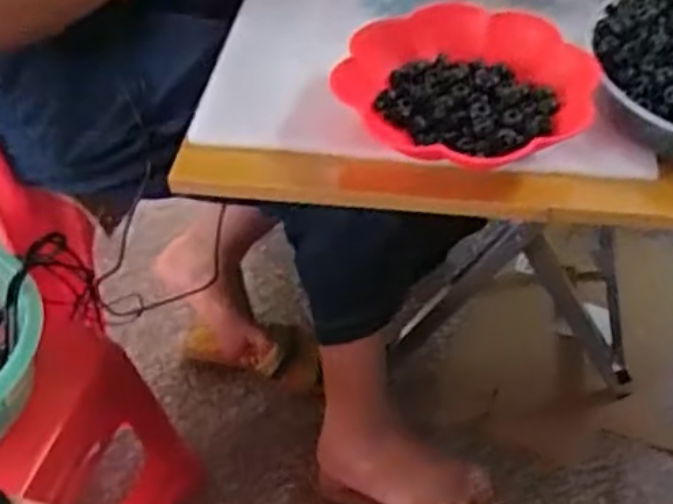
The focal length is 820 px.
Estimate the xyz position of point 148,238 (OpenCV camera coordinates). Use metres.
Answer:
(-0.289, -0.018, 1.340)

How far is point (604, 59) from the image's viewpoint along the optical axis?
0.683m

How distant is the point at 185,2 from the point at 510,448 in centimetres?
65.4

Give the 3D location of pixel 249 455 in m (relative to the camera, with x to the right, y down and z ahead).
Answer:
(-0.112, 0.265, 1.069)

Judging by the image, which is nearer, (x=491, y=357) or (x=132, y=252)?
(x=491, y=357)

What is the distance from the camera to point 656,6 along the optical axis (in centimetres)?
71.3

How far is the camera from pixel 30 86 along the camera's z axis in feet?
2.836

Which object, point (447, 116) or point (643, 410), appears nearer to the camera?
point (447, 116)

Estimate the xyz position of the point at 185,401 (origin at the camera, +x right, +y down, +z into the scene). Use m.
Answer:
(-0.209, 0.211, 1.171)

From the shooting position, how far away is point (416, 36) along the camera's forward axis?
0.730 m

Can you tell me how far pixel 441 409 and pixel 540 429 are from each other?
0.142 metres

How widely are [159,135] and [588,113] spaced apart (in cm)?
45.8

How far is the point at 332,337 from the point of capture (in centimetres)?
93.8

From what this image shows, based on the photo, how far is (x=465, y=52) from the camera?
74.8 centimetres

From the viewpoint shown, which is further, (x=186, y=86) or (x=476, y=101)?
(x=186, y=86)

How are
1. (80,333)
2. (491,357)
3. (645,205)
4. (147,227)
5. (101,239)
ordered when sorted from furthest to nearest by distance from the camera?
1. (147,227)
2. (491,357)
3. (101,239)
4. (80,333)
5. (645,205)

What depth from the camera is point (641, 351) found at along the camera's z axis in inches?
43.83

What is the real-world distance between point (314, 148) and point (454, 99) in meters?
0.122

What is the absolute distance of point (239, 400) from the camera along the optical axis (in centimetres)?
115.1

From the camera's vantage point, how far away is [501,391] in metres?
1.094

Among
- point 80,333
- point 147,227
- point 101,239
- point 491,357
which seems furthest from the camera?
point 147,227

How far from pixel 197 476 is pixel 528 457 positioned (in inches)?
16.71

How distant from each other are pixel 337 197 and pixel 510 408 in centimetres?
54.2
